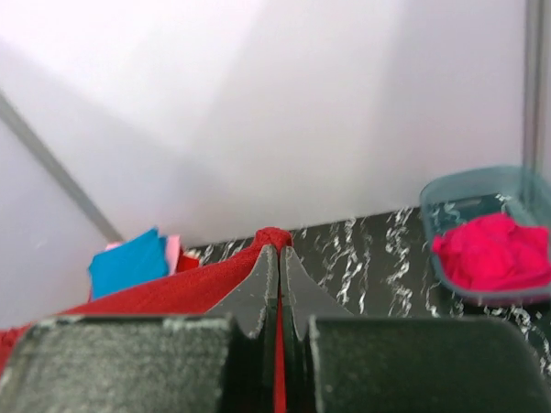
depth reading for point (94, 241): 114 centimetres.
point (209, 208) range from camera: 106 centimetres.
depth of point (509, 176): 82 centimetres.
point (533, 268) distance from viewpoint: 63 centimetres.
point (306, 99) range from camera: 80 centimetres.
